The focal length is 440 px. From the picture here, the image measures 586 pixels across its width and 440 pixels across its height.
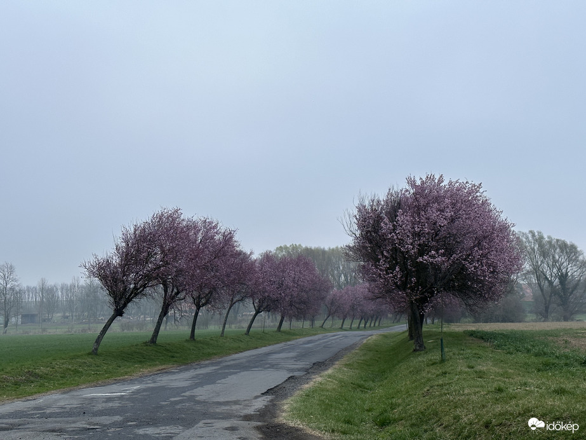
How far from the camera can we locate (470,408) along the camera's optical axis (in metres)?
9.99

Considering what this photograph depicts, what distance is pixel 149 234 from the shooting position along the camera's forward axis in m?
30.2

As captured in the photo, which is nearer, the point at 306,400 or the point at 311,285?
the point at 306,400

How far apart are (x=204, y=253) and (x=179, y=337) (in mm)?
29197

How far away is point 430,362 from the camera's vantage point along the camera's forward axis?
64.2 ft

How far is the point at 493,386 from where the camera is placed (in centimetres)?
1151

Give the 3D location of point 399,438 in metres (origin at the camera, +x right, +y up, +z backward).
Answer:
(2.44, -5.02, -10.18)

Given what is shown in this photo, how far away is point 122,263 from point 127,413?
18.3 meters

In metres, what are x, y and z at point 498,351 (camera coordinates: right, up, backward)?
(9.89, -6.35, -21.33)

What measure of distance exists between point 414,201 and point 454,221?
2690 millimetres

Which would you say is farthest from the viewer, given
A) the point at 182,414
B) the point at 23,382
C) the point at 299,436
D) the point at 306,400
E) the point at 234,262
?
the point at 234,262

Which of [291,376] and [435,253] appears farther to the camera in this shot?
[435,253]

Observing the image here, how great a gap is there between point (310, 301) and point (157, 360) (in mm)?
39485

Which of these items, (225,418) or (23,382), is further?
(23,382)

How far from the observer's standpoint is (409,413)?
38.6ft

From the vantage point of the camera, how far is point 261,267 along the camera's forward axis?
57188mm

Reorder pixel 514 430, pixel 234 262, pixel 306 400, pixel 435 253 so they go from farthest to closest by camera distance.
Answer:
pixel 234 262 → pixel 435 253 → pixel 306 400 → pixel 514 430

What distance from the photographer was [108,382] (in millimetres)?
20016

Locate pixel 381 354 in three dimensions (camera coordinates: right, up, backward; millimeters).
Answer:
(7000, -10575, -34844)

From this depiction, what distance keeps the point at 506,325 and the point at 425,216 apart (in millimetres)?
46338

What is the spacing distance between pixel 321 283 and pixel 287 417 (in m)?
67.8

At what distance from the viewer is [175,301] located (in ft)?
117

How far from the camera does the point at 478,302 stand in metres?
31.6
